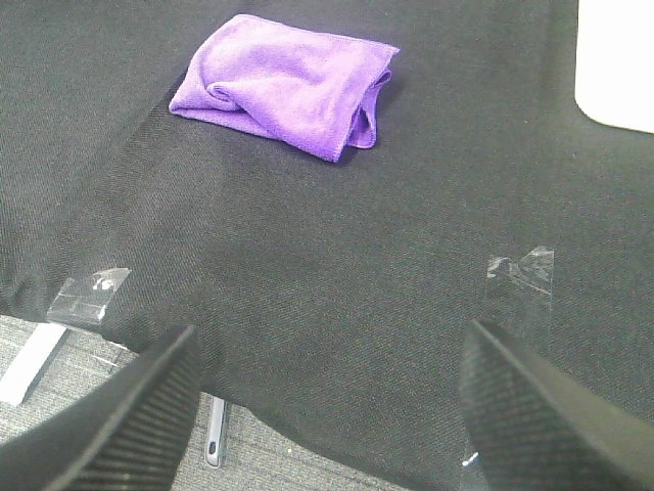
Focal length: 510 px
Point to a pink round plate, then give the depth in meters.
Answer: not in the image
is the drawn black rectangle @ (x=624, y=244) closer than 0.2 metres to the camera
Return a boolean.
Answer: no drawn black rectangle in this image
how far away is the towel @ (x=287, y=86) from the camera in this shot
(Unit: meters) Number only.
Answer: 0.468
